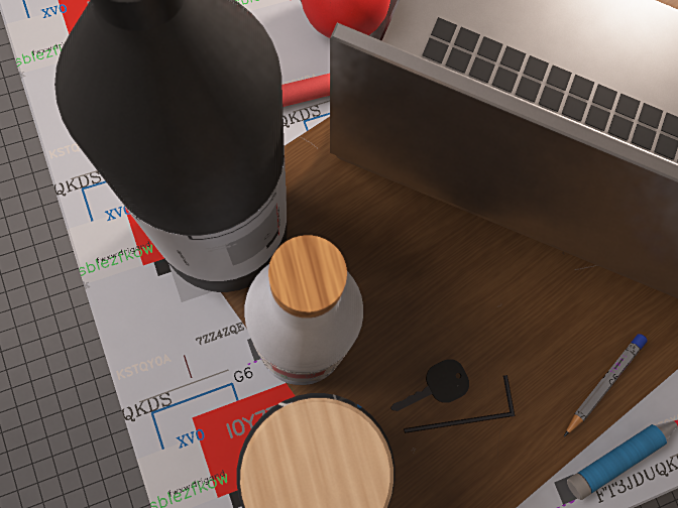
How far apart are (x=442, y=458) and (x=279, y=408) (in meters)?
0.17

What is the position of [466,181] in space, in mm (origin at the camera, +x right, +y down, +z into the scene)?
(81, -46, 458)

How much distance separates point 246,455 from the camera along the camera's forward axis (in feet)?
1.13

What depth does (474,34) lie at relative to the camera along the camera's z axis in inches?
21.79

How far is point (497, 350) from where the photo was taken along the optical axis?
51.2cm

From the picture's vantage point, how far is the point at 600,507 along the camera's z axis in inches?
19.38

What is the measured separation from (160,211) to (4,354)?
37.58 inches

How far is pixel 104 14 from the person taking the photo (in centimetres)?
22.5

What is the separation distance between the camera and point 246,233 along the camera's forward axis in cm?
38.4

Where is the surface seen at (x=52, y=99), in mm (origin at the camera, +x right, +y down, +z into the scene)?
(-205, -111, 536)

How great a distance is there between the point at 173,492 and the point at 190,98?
310 mm

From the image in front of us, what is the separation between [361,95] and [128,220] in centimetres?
21.7

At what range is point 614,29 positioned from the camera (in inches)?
22.18

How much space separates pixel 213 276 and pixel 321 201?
0.362 feet

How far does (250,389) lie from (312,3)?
0.894ft

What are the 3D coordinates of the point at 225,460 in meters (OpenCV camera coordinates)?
(-0.075, 0.136, 0.486)

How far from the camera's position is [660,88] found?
1.818 ft

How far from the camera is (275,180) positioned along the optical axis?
360 mm
